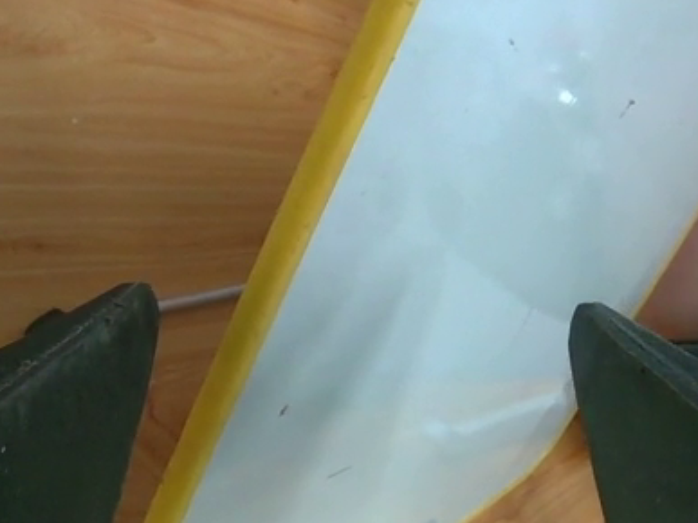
**Depth to pixel (538, 35), please. Measure in inches. Roughly is fine. Digits only.**
6

**Depth to pixel (520, 253), please. Measure in inches. Roughly is fine. Digits only.**
9

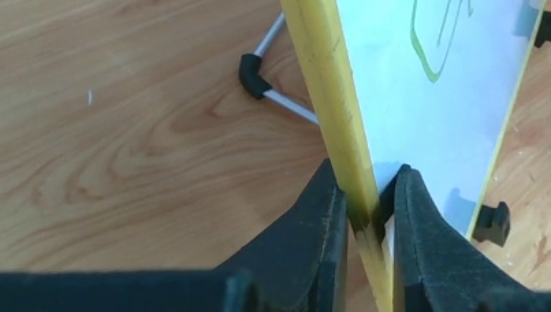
**Depth to pixel (222, 160), please. Measure in inches. Roughly is fine. Digits only.**
12

**Depth to pixel (391, 210), please. Measure in inches. Roughly is fine. Digits only.**
5

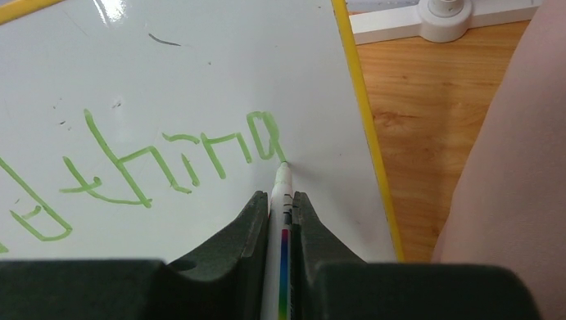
**Depth to pixel (435, 121), please. Measure in inches. Roughly is fine. Digits only.**
14

**Depth to pixel (164, 146), please. Measure in inches. Roughly is fine. Digits only.**
7

